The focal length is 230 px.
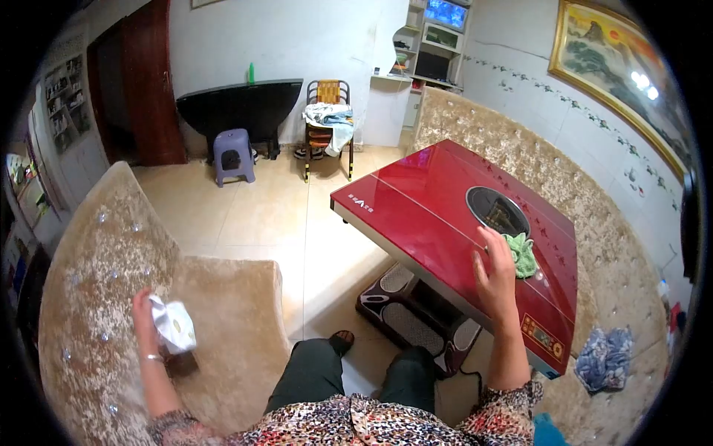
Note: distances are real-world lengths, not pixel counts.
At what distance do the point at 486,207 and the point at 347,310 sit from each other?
73.52 inches

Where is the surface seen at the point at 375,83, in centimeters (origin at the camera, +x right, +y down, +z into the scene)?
(21.6, -124.1, 172.3)

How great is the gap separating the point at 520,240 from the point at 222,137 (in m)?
1.94

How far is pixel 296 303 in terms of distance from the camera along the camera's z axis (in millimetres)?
1077

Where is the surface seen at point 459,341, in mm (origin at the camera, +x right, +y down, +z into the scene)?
(512, 550, 892)

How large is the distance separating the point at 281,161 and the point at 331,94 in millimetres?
764

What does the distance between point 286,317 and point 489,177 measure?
2.10 meters

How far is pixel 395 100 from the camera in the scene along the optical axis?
74.02 inches

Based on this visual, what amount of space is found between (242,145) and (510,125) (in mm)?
2102

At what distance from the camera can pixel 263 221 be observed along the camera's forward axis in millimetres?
1492

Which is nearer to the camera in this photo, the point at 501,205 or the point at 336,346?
the point at 336,346

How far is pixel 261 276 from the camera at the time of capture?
0.77m

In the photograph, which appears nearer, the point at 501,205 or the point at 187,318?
the point at 187,318

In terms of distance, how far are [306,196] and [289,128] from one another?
71.9 centimetres

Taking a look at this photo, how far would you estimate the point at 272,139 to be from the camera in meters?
1.89

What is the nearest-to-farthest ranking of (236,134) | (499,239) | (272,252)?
(499,239), (272,252), (236,134)

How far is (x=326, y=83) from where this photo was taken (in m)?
1.59

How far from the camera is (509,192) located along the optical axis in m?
1.76

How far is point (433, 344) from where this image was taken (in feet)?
2.90

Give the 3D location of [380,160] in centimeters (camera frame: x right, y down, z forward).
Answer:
(30.2, -63.7, 221.0)

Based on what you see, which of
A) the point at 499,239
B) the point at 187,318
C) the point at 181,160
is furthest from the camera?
the point at 181,160

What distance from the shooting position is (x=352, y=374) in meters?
0.82

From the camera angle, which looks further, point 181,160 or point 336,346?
point 181,160
